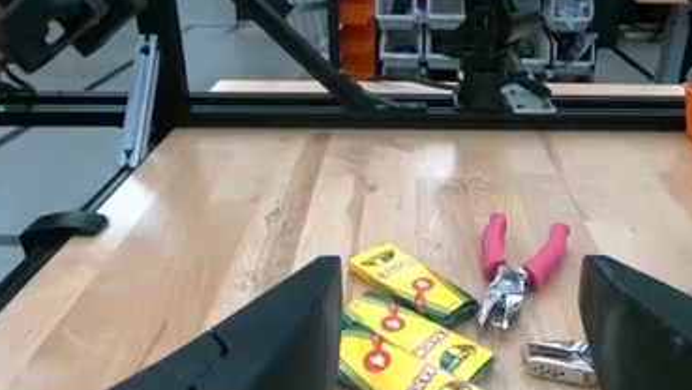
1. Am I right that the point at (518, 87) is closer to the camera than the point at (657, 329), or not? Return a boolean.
false
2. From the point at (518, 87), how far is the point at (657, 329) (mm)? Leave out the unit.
670
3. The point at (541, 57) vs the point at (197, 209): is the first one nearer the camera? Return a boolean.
false
